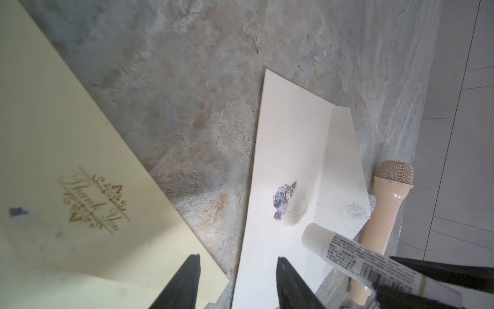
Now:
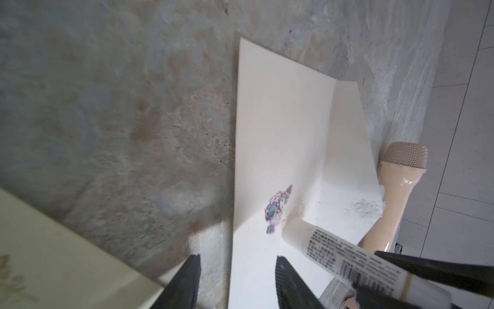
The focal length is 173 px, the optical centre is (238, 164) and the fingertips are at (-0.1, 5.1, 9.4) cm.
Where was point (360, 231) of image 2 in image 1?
[352, 231]
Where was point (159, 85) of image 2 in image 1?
[213, 94]
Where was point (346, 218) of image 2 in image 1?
[340, 218]
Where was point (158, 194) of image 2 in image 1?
[203, 167]
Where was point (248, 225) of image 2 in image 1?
[259, 207]
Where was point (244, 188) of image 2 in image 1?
[259, 177]
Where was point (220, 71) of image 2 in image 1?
[250, 89]
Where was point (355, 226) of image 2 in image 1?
[347, 226]
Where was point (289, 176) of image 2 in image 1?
[294, 174]
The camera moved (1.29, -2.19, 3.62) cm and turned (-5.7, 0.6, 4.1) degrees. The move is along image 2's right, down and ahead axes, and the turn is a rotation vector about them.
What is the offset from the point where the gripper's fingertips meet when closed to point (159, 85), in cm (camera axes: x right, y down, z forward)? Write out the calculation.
Match in image 1: (213, 94)
Lens distortion: small
Without the rotation = (213, 94) rotated by (5.7, -0.6, -4.1) degrees = (204, 75)
Parallax in x = 204 - 159 = 45 px
Pixels from centre = 204 - 238 = -34 px
Depth = (focal length · move right - pixels from centre · move ahead) / parallax = (173 · 1.29 - (-34) · 3.62) / 45 = (223.17 - (-123.08)) / 45 = 346.25 / 45 = 7.7 cm
Right of the camera ≈ -3.6 cm
Down from the camera ≈ -3.3 cm
Offset = (right, down, depth) - fingertips = (-3.6, -3.3, 7.7) - (-0.1, 5.1, 9.4) = (-3.5, -8.4, -1.7) cm
Would closing now pinch that exact spot? no
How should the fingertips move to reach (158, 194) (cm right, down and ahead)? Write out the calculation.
Match in image 1: (203, 167)
Lens distortion: small
Without the rotation = (203, 167) rotated by (5.7, -0.6, -4.1) degrees = (201, 152)
Parallax in x = 201 - 158 = 43 px
Pixels from centre = 201 - 238 = -37 px
Depth = (focal length · move right - pixels from centre · move ahead) / parallax = (173 · 1.29 - (-37) · 3.62) / 43 = (223.17 - (-133.94)) / 43 = 357.11 / 43 = 8.3 cm
Right of the camera = (x - centre x) · depth / focal length = (158 - 238) · 8.3 / 173 = -3.8 cm
Down from the camera = (y - centre y) · depth / focal length = (194 - 164) · 8.3 / 173 = 1.4 cm
Offset = (right, down, depth) - fingertips = (-3.8, 1.4, 8.3) - (-0.1, 5.1, 9.4) = (-3.7, -3.7, -1.1) cm
Would closing now pinch that exact spot? no
